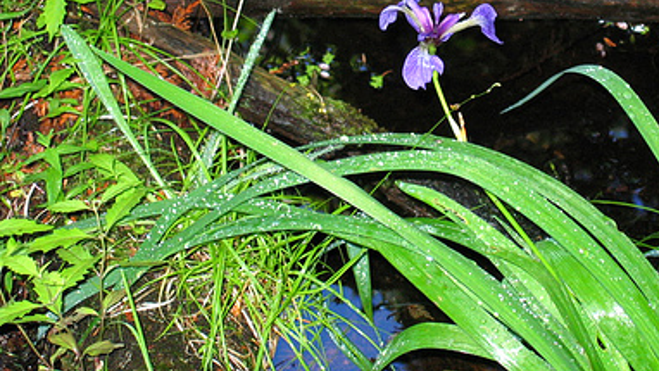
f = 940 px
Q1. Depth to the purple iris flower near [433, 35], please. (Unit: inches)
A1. It's 28.4 inches away.

